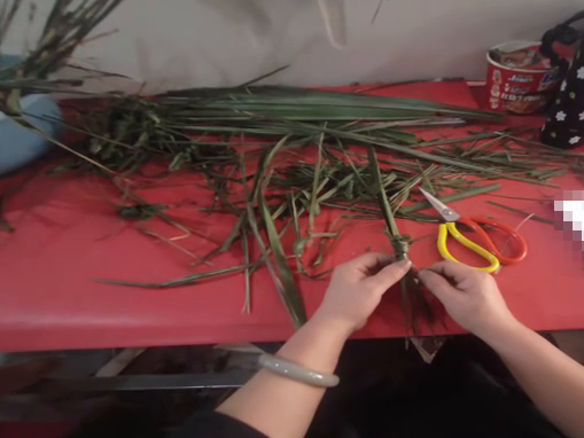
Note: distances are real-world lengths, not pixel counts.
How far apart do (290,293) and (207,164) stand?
1.128 feet

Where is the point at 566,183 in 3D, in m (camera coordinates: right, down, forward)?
(0.395, -0.074, 0.457)

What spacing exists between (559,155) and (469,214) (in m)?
0.237

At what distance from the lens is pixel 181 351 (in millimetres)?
1137

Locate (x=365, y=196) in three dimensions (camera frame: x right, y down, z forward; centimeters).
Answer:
(10.2, -4.1, 50.0)

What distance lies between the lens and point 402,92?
719mm

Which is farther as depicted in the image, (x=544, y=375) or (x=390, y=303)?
(x=390, y=303)

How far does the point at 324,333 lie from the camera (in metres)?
0.315

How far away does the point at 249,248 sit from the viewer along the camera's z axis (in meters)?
0.480

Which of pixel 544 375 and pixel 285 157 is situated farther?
pixel 285 157

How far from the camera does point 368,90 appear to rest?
745 mm

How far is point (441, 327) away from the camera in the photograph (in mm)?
336

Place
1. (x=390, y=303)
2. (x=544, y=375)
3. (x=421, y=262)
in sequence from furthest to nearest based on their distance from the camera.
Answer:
1. (x=421, y=262)
2. (x=390, y=303)
3. (x=544, y=375)

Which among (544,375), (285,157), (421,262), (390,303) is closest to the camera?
(544,375)

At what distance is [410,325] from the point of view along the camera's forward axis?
33.7 cm

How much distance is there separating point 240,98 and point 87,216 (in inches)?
14.24

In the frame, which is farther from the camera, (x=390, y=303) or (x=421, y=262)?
(x=421, y=262)

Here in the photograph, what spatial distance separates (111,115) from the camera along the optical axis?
0.692m

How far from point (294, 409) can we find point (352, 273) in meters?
0.160

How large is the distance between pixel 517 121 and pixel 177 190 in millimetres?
581

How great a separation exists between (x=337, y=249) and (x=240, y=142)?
306mm

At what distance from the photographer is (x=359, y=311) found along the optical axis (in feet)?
1.040

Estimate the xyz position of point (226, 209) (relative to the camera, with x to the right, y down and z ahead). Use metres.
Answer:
(-0.082, -0.014, 0.545)
